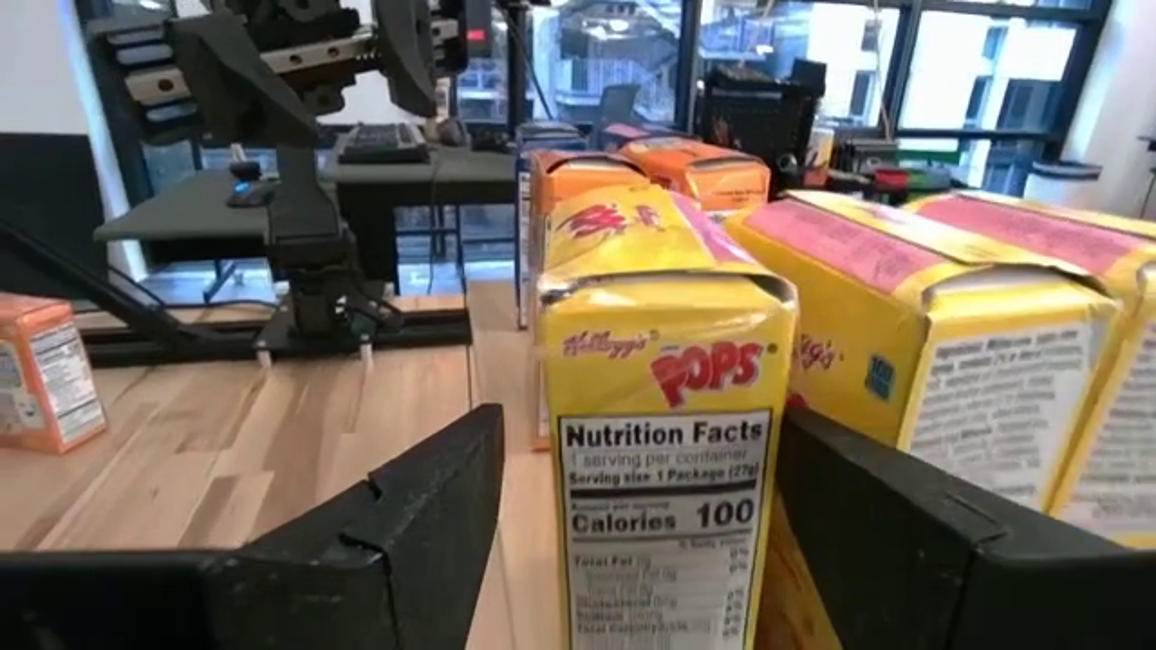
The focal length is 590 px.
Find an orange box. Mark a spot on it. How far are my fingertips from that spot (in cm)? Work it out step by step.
Where the fingertips would meet: pixel (646, 424), depth: about 10.9 cm
Orange box: pixel (49, 405), depth: about 46.5 cm
Forward = object depth - fingertip depth = 46.5 - 10.9 = 35.6 cm
Right of the fingertips: about -44.5 cm
Down from the fingertips: about 4.6 cm
Total distance = sqrt(forward^2 + right^2 + down^2) = sqrt(35.6^2 + (-44.5)^2 + 4.6^2) = 57.2 cm
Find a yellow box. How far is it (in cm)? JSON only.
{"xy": [1106, 495], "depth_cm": 11.9}
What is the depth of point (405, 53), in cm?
30.0
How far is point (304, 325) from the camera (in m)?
0.660
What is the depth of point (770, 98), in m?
2.190
